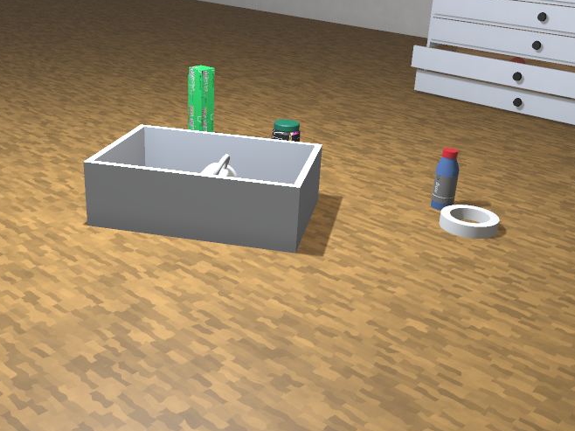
> am i right that the box seen at <201, 98> is further from camera than the bottle seen at <446, 179>
True or false?
true
> Now find how far the bottle seen at <446, 179> is from the point at <103, 204>. In metres, please.
~0.66 m
> Need depth of the point at <472, 20> from the camera. In metres, please.
~2.31 m
> Can you tell how far the point at <103, 204> is from the camera? In metres, please.
~1.21 m
> Camera-to-point at <467, 218> range? In metres, please.
~1.36 m
> How far away does the point at <194, 121> sit from the point where this was shot? In metres, please.
~1.64 m
